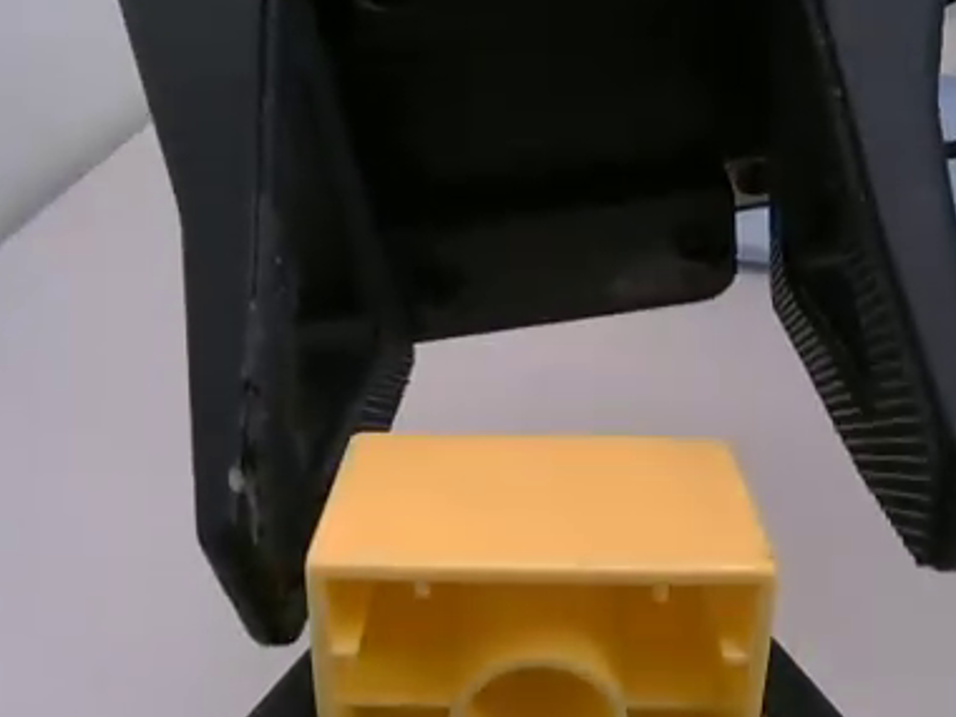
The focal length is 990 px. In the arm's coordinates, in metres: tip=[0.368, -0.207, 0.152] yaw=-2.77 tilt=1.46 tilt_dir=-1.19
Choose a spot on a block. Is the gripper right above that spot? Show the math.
Block: pixel (544, 582)
Where the gripper would land: (537, 680)
Offset right in the image: about 0.002 m
Offset up in the image: about -0.015 m, ignoring height (the point only appears above the landing spot because of the viewpoint)
Image right, in the arm's axes = (cos(yaw), sin(yaw)) = (cos(-2.77), sin(-2.77)) = (-0.932, -0.363)
Image up, in the arm's axes = (-sin(yaw), cos(yaw)) = (0.363, -0.932)
Move = offset right * image right + offset up * image up = 0.002 * (-0.932, -0.363) + (-0.015) * (0.363, -0.932) = (-0.007, 0.013) m
Goal = tip + move = (0.368, -0.207) + (-0.007, 0.013) = (0.361, -0.194) m
Distance to move = sqrt((-0.007)^2 + 0.013^2) = 0.015 m
Lined up (within 0.02 m)? 0.015 < 0.02, so yes
